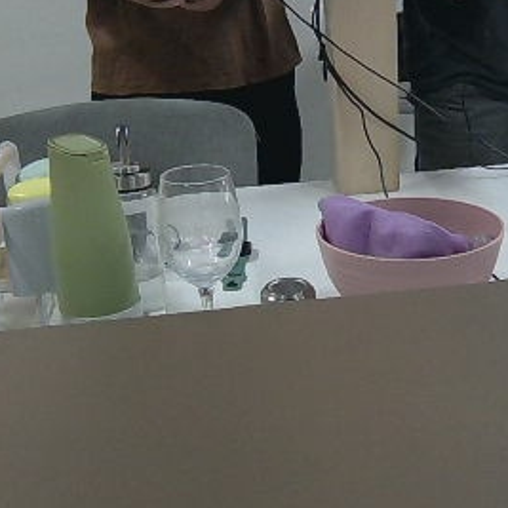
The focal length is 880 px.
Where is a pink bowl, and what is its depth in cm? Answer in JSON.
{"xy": [358, 273], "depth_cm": 85.1}
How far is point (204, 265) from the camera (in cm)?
79.1
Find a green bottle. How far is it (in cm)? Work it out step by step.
Location: (92, 252)
Edge pixels: (53, 230), (124, 220)
Size in pixels = √((124 − 53)² + (230 − 220)²) = 72 px
True size ≈ 5.9 cm
Distance = focal length × true size ÷ size in pixels = 880 × 5.9 ÷ 72 = 72.1 cm
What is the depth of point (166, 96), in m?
1.63
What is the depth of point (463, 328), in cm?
68.2
